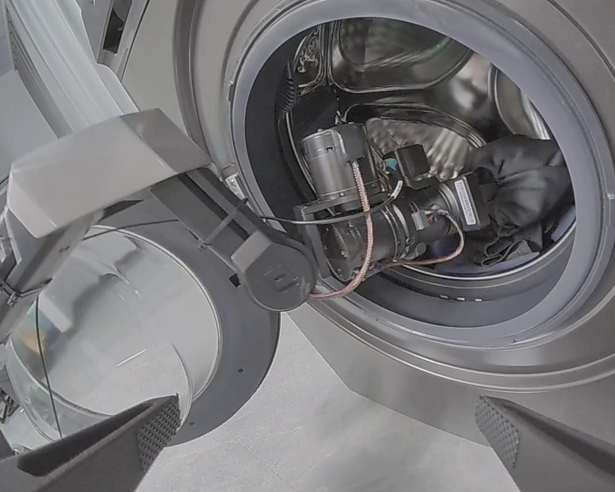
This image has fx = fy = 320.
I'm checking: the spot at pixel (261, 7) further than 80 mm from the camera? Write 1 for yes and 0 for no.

1

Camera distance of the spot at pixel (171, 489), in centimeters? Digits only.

57.5

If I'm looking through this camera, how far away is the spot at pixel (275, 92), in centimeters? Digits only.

27.4

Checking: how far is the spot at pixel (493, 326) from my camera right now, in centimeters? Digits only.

24.9

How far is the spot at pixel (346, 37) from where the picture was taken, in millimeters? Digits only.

460

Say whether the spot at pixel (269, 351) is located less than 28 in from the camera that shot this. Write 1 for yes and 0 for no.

1

